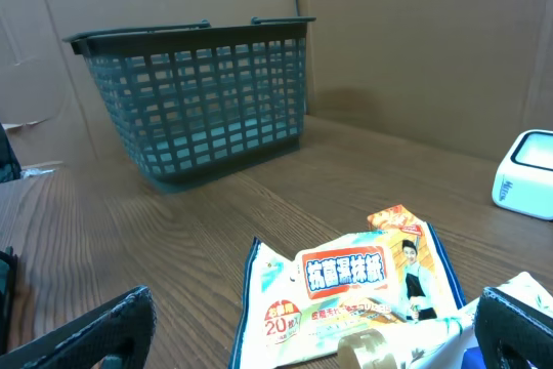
whats the distance gripper tips -> the packet near (324, 296)
In centimeters, please. Tell me briefly. Close to 22.0 centimeters.
